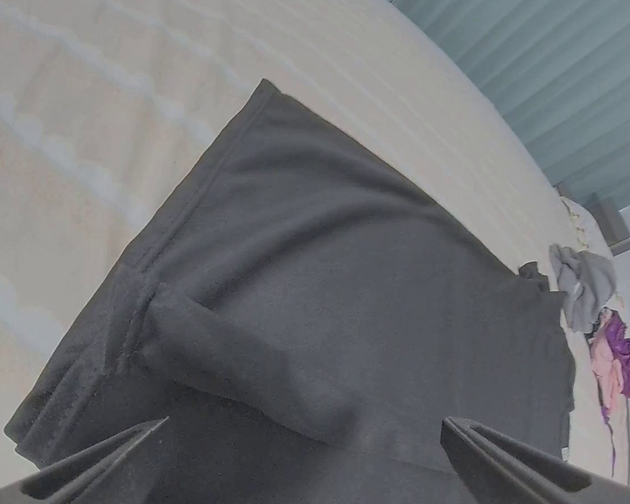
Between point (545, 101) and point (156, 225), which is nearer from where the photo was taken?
point (156, 225)

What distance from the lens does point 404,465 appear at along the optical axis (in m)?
0.156

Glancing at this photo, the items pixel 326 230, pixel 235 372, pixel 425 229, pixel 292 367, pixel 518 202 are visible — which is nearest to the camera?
pixel 235 372

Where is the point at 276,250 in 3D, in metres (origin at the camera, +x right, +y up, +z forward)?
(-0.023, 0.001, 0.172)

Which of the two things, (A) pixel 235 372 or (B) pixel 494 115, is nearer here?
(A) pixel 235 372

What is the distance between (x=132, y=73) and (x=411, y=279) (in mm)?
265

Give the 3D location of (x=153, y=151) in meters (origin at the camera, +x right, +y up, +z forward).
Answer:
(-0.097, 0.063, 0.160)

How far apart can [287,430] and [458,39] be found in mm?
1659

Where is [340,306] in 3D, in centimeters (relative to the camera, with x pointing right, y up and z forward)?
(1.6, -3.4, 18.2)

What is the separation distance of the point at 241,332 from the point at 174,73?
0.658ft

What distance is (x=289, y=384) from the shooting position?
141mm

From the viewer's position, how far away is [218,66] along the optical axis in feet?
0.738

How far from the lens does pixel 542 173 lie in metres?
1.087

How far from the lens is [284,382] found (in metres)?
0.140

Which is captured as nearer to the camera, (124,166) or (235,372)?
(235,372)

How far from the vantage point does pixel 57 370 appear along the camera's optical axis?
89mm

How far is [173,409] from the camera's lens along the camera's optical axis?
10.8 centimetres

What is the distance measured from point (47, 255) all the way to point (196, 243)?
7.5 centimetres

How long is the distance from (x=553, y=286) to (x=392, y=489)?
0.571 m

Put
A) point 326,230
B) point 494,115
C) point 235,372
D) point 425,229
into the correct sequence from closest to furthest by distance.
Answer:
point 235,372 → point 326,230 → point 425,229 → point 494,115

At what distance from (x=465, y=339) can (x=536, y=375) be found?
7.28 inches

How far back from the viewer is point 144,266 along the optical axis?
129 millimetres

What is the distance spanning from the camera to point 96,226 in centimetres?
12.6
